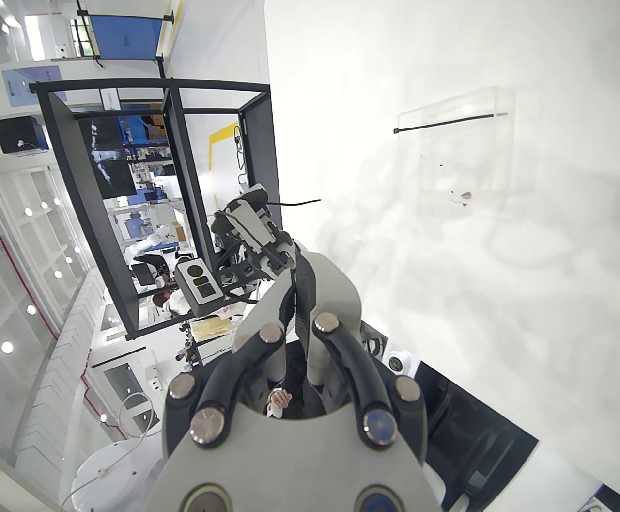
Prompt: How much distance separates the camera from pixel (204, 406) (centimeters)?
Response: Maybe 6.1 cm.

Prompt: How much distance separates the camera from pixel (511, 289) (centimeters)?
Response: Maybe 22.4 cm.

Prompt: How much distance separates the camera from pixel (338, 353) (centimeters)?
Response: Maybe 7.6 cm.

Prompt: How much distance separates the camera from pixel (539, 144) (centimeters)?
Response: Maybe 17.4 cm.

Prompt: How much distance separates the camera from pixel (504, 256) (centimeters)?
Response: Maybe 22.3 cm.

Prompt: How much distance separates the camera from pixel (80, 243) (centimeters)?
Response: Maybe 431.0 cm.

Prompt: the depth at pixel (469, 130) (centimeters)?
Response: 21.6 cm, roughly.

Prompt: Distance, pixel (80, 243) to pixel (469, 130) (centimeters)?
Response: I'd say 594.9 cm.

